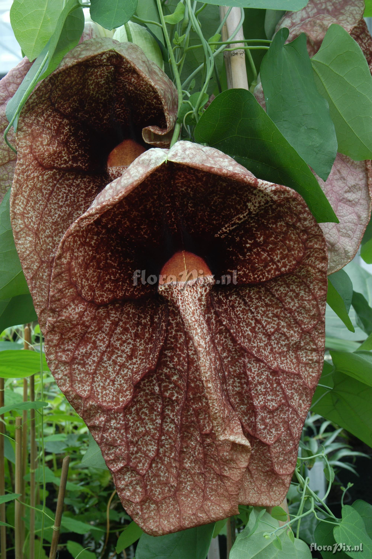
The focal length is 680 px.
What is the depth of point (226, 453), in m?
0.46
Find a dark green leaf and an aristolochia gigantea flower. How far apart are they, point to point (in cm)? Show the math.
Dark green leaf: at (298, 103), depth ≈ 49.9 cm
Aristolochia gigantea flower: at (179, 329), depth ≈ 48.7 cm
Gap across the image ≈ 18.8 cm
Depth gap = 49.9 - 48.7 = 1.2 cm
Distance = sqrt(gap across the image^2 + depth gap^2) = sqrt(18.8^2 + 1.2^2) = 18.8 cm
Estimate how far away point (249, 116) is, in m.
0.47
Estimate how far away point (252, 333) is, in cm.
49.0
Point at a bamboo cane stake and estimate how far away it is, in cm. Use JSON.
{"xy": [234, 55], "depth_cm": 54.9}
